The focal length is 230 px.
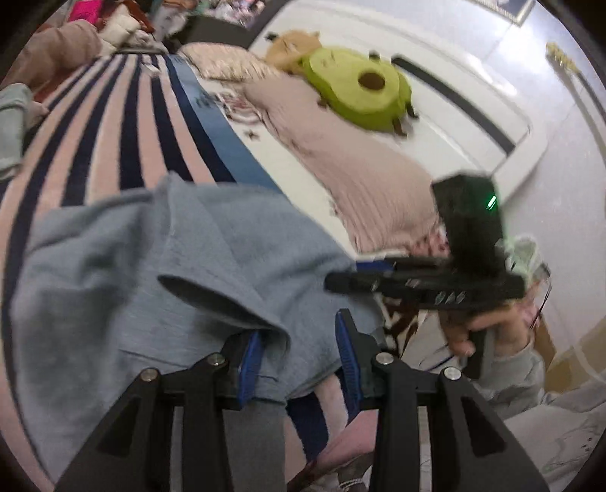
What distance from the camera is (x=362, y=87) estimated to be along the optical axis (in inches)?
20.93

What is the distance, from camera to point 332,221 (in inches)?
13.86

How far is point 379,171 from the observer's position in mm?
388

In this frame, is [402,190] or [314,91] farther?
[314,91]

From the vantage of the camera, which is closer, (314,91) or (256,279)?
(256,279)

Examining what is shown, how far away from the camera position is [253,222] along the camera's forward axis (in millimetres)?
206

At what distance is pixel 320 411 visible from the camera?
0.549 ft

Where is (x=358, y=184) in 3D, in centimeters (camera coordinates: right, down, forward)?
(9.6, -11.6, 36.9)

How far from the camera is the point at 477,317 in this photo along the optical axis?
0.157 m

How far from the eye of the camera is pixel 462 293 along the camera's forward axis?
0.133 metres

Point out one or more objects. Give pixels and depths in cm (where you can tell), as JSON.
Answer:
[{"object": "white headboard", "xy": [474, 114], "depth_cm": 47.5}, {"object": "grey-blue pants", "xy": [159, 265]}, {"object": "avocado plush", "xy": [360, 91], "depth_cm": 53.6}]

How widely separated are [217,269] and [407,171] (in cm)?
44.2

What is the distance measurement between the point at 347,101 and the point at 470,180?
0.569m

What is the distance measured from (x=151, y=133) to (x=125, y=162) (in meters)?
0.106

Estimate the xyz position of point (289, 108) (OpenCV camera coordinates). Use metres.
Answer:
(-0.026, -0.356, 0.487)

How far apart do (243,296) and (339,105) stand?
655 mm

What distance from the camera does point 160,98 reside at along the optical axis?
1.252 feet

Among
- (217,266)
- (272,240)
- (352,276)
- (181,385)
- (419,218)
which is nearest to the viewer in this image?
(181,385)
